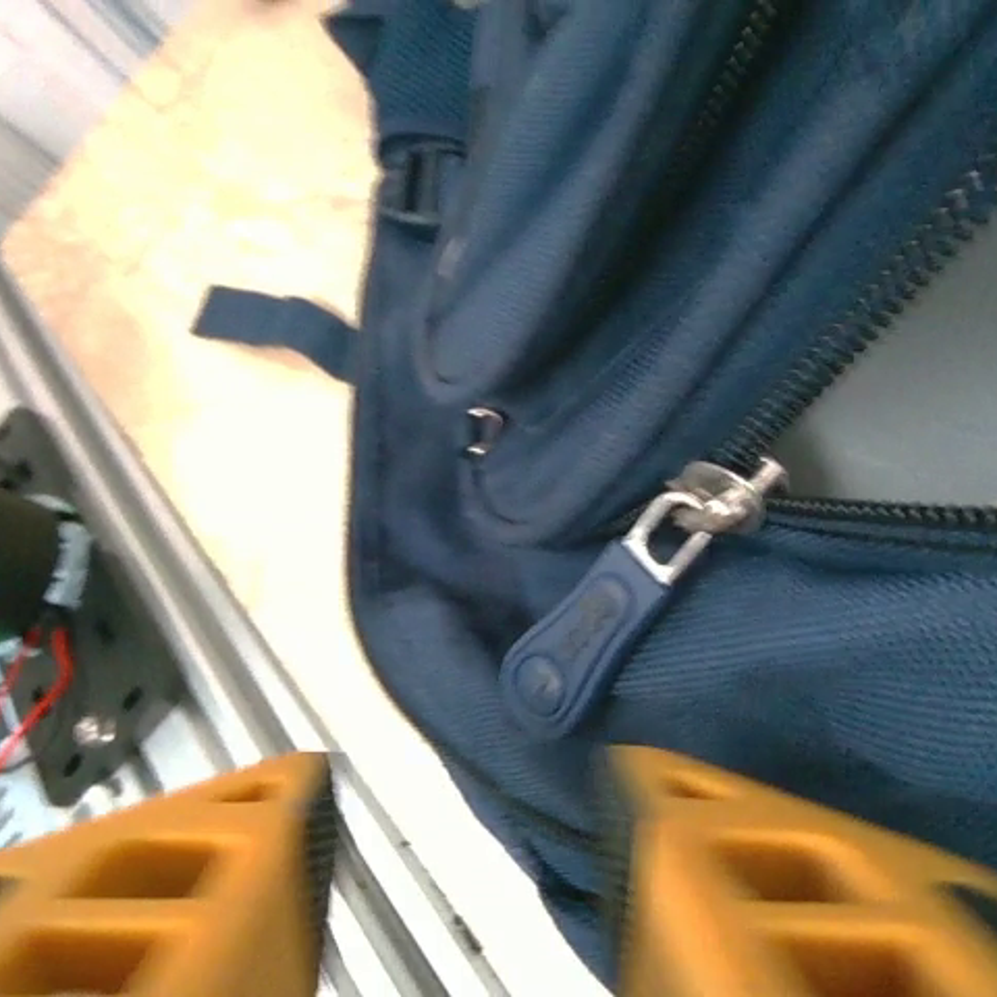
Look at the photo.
Q1. Right or left: which way to slide the gripper toward the metal rail at <202, 665>?
A: right B: left
A1. B: left

Q2. Teleop check — nudging the hand 3 in forward, would it still be short of the metal rail at <202, 665>?
A: No B: Yes
A2. B: Yes

